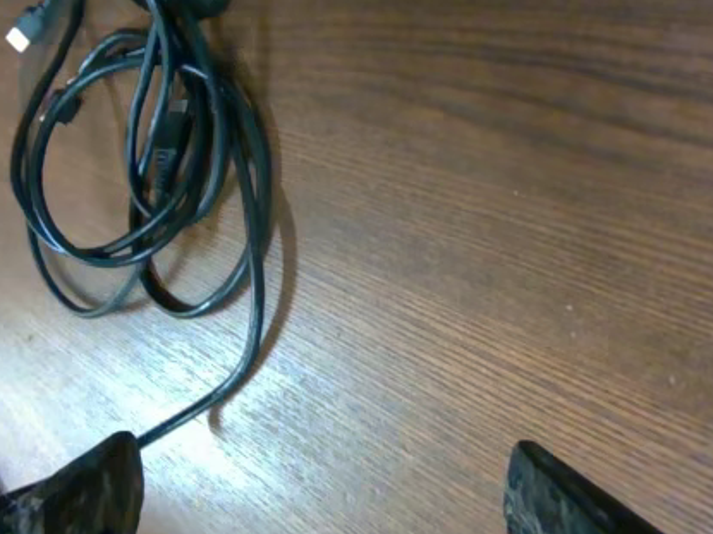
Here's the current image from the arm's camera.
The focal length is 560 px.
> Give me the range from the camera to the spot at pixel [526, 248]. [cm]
roughly 17.9 cm
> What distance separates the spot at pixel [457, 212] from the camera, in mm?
roughly 192 mm
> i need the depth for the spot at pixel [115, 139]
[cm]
roughly 30.9 cm
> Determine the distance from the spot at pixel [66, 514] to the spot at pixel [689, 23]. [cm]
roughly 18.3 cm
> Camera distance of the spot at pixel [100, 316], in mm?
roughly 312 mm
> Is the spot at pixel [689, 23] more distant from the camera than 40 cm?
no
